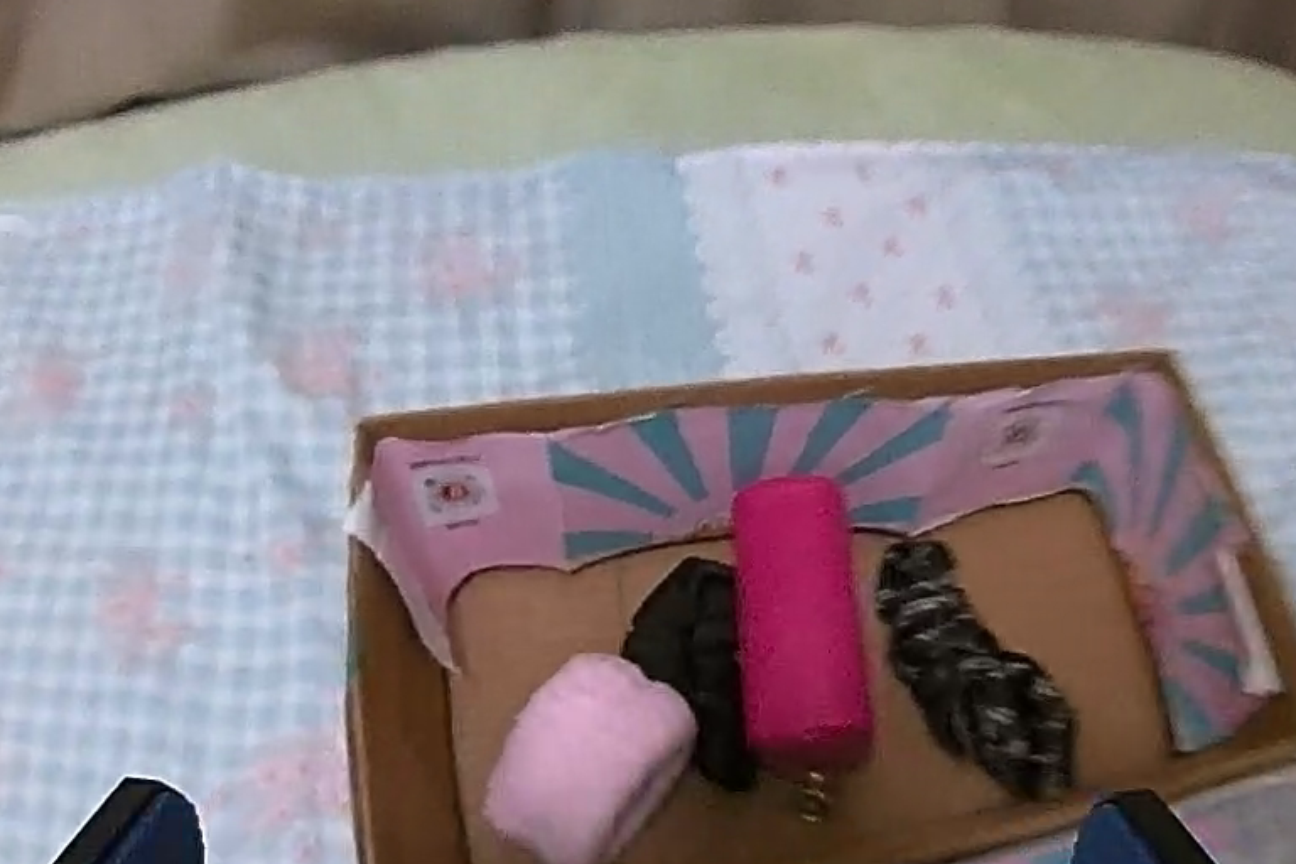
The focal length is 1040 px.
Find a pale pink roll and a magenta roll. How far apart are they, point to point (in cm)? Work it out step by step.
Pale pink roll: at (586, 766), depth ≈ 34.1 cm
Magenta roll: at (797, 648), depth ≈ 34.7 cm
Difference in the image plane ≈ 8.1 cm
Depth difference = 34.7 − 34.1 = 0.6 cm
Total distance = √(difference in the image plane² + depth difference²) = √(8.1² + 0.6²) = 8.1 cm
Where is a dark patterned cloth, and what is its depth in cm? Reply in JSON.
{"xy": [979, 677], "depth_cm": 36.5}
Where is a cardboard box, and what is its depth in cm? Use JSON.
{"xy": [404, 800], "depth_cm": 32.2}
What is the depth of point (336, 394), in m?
0.49
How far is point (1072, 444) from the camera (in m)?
0.41
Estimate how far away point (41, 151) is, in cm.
60.3
